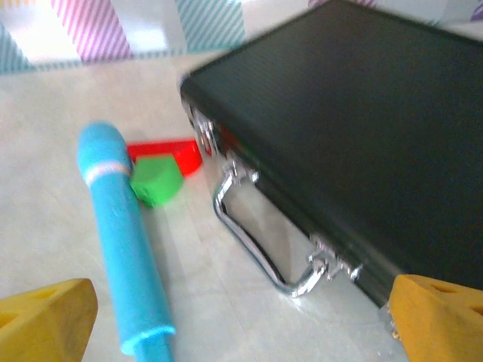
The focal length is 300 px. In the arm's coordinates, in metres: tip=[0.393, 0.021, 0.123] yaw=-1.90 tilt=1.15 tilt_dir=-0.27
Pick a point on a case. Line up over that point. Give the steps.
Case: pixel (355, 128)
Going straight down, the gripper lands at: (265, 356)
Error right in the image ~ 0.069 m
Error up in the image ~ 0.114 m
Image right, in the arm's axes = (cos(yaw), sin(yaw)) = (cos(-1.90), sin(-1.90)) = (-0.323, -0.946)
Image up, in the arm's axes = (-sin(yaw), cos(yaw)) = (0.946, -0.323)
Move = error right * image right + error up * image up = 0.069 * (-0.323, -0.946) + 0.114 * (0.946, -0.323) = (0.086, -0.102) m
Goal = tip + move = (0.393, 0.021) + (0.086, -0.102) = (0.479, -0.081) m
Length of the move = sqrt(0.086**2 + (-0.102)**2) = 0.133 m
Lined up to begin with (within 0.02 m)? 0.133 >= 0.02, so no
